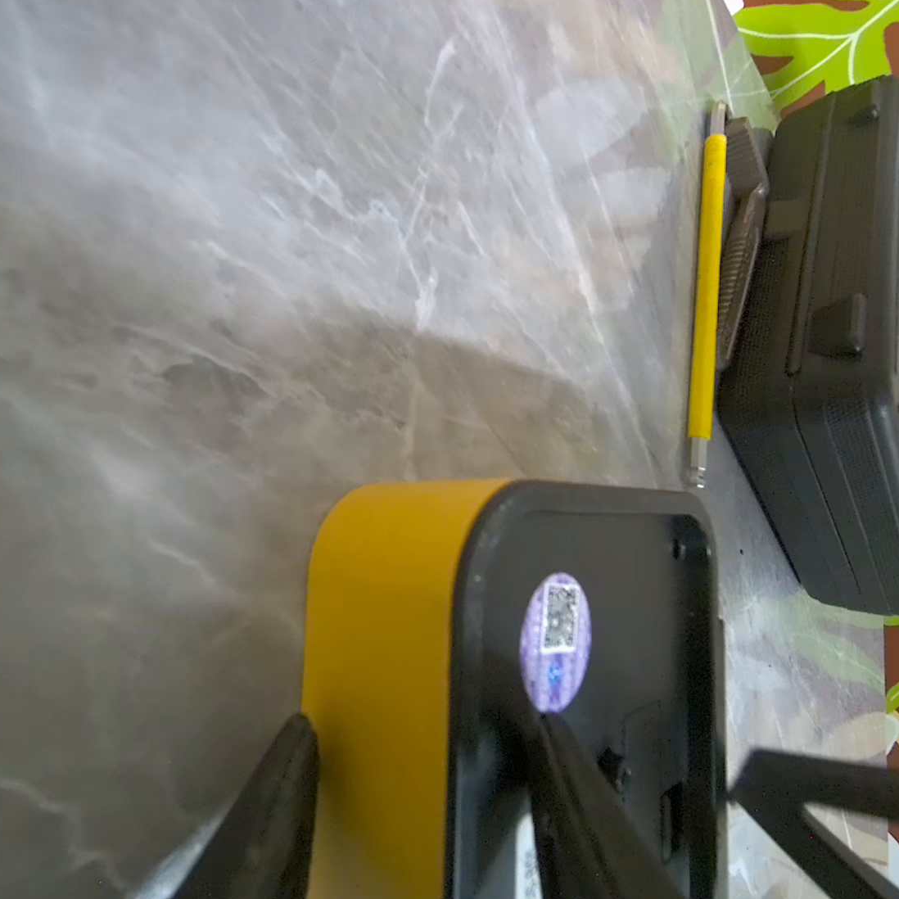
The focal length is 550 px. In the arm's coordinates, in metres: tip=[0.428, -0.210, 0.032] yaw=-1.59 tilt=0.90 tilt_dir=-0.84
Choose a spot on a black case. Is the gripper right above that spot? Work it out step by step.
Black case: pixel (833, 373)
Going straight down, the gripper lands at: (418, 750)
Offset right in the image ≈ 0.208 m
Offset up in the image ≈ 0.087 m
Image right, in the arm's axes = (cos(yaw), sin(yaw)) = (cos(-1.59), sin(-1.59)) = (-0.019, -1.000)
Image up, in the arm's axes = (-sin(yaw), cos(yaw)) = (1.000, -0.019)
Move = offset right * image right + offset up * image up = 0.208 * (-0.019, -1.000) + 0.087 * (1.000, -0.019) = (0.083, -0.210) m
New position = tip + move = (0.428, -0.210) + (0.083, -0.210) = (0.511, -0.420) m
Distance to move = sqrt(0.083^2 + (-0.210)^2) = 0.226 m
Lined up (within 0.02 m)? 0.226 >= 0.02, so no
